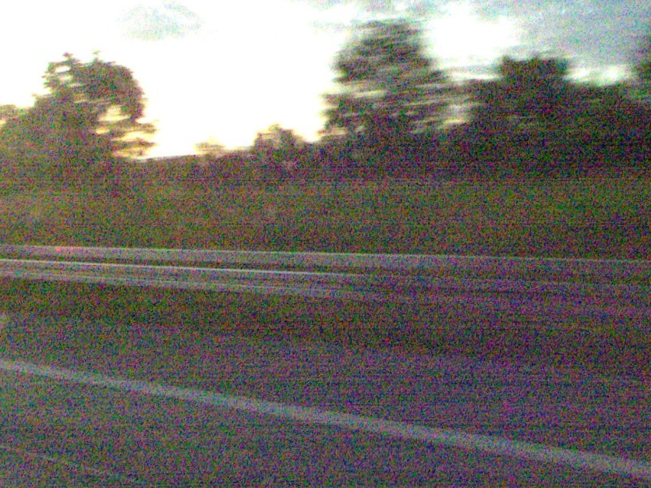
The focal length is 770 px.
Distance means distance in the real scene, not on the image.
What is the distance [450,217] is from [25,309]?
743 centimetres

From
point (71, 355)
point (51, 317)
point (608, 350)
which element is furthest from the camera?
point (51, 317)

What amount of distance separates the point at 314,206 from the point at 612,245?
23.5ft

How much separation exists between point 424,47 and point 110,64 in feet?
110

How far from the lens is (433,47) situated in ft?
89.3

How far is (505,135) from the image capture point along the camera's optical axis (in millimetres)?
46238

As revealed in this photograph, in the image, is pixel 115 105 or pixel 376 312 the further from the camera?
pixel 115 105

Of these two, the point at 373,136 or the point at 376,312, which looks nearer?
the point at 376,312

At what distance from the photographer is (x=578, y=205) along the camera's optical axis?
12.3 m

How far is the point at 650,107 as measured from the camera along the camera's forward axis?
42.4 metres

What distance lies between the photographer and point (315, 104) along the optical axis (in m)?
27.7

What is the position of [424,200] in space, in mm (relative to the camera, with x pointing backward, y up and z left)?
(-15621, 860, -2056)

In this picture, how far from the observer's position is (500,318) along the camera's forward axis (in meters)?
8.32

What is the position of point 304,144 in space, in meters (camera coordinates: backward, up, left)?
(-70.57, 8.87, 1.85)

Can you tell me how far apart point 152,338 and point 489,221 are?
6700 millimetres

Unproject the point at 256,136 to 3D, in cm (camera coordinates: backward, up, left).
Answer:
(-7093, 958, 628)

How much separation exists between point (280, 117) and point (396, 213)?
57801mm

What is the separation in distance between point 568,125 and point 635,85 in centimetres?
434

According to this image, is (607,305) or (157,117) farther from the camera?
(157,117)

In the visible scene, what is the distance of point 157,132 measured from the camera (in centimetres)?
5233

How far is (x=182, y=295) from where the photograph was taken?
12284mm

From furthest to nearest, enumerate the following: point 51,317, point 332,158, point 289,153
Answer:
point 289,153, point 332,158, point 51,317

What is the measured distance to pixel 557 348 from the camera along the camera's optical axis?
7746 millimetres
